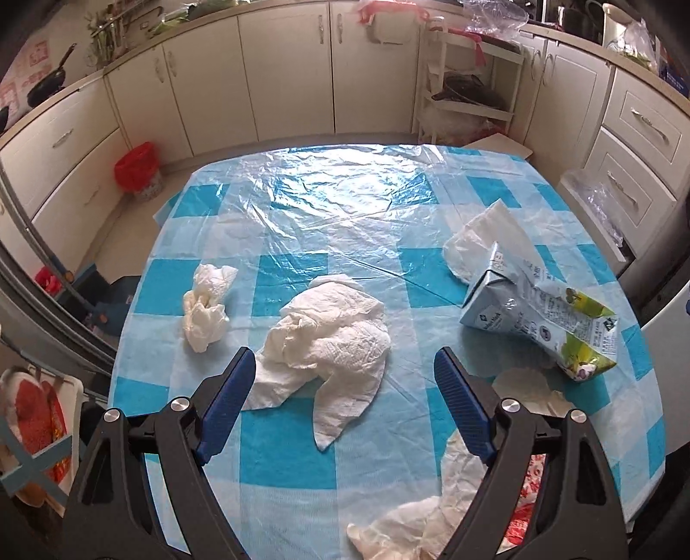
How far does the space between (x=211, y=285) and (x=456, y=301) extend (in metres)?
0.174

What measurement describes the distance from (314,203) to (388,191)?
7.6cm

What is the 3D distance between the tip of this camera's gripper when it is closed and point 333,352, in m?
0.015

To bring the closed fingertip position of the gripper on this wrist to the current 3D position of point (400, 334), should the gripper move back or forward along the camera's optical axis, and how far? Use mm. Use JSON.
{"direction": "forward", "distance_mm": 37}

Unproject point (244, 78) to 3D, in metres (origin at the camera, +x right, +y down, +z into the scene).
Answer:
(-0.420, -0.865, 0.834)

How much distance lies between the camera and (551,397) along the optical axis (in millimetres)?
120

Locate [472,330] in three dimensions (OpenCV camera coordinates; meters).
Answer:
(0.090, 0.035, 0.166)

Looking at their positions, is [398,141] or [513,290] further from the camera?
[398,141]

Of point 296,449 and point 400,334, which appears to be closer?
point 296,449

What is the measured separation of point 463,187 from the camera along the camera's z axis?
10.31 inches

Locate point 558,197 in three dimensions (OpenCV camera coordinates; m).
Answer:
(0.295, -0.114, 0.262)

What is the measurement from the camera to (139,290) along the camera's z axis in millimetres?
185

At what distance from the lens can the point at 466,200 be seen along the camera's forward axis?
0.817ft

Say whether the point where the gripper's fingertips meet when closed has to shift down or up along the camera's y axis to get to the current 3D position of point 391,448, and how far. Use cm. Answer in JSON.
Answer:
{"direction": "down", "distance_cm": 5.9}

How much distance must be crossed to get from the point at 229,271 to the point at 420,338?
141mm

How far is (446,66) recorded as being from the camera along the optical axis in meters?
0.769

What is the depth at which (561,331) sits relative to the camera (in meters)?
0.124

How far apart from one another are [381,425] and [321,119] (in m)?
1.232

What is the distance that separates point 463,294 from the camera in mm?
184

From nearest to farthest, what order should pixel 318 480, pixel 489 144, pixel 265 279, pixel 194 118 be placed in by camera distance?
pixel 318 480
pixel 265 279
pixel 489 144
pixel 194 118

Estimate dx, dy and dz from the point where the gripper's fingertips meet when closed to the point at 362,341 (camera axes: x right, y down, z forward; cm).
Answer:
(1.2, 0.1, 2.1)

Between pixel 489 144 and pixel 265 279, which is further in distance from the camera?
pixel 489 144

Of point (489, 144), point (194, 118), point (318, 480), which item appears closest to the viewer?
point (318, 480)

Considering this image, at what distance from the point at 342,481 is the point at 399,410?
0.053 m

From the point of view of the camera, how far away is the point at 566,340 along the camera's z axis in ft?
0.392

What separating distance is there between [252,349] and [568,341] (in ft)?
0.672

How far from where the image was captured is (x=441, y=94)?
0.728 metres
